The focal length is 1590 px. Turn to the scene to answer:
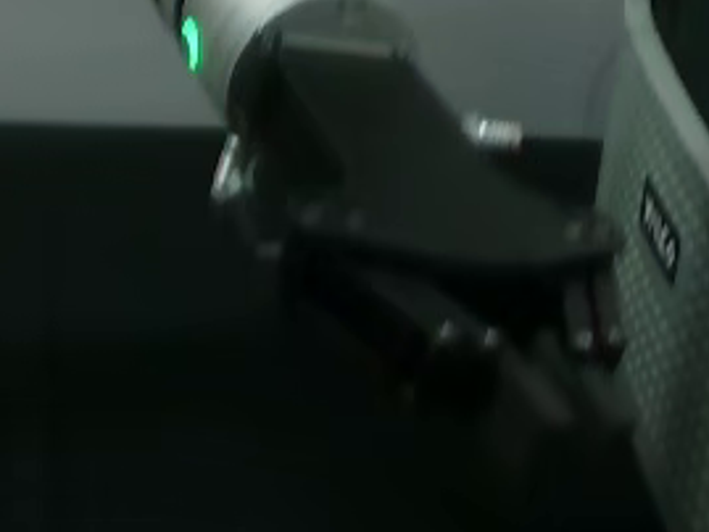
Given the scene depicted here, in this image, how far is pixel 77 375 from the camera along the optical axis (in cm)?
69.4

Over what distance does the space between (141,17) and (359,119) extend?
1.330 feet

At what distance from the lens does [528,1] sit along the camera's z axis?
2.790 ft

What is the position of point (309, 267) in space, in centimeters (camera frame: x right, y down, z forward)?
(-1.2, 0.0, 42.5)

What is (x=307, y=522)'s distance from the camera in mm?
630

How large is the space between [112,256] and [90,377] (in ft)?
0.293

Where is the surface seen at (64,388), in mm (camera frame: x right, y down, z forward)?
(-124, 52, 687)

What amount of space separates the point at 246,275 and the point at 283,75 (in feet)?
0.985

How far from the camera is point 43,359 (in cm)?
70.1

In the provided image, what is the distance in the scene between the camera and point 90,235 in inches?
30.64

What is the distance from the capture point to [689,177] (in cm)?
58.4

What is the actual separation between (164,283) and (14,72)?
0.560 feet

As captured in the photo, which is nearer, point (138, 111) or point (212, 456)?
point (212, 456)

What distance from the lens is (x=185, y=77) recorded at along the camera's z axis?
852mm

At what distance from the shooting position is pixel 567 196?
0.835 m

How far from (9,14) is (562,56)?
0.298 m

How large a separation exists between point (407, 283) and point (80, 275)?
0.366m

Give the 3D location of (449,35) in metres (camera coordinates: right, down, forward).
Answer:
(0.051, -0.124, 0.854)

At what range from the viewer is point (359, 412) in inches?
27.00
